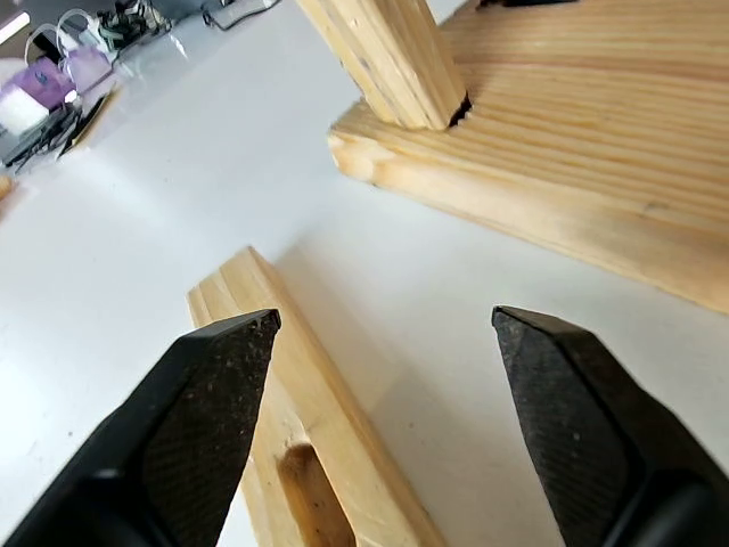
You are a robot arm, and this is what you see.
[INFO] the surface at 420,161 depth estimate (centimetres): 15
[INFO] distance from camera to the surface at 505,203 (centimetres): 13
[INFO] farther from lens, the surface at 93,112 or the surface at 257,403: surface at 93,112
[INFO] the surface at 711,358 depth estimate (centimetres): 9
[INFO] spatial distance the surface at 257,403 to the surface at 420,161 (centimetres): 12
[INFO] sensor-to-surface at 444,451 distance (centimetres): 11
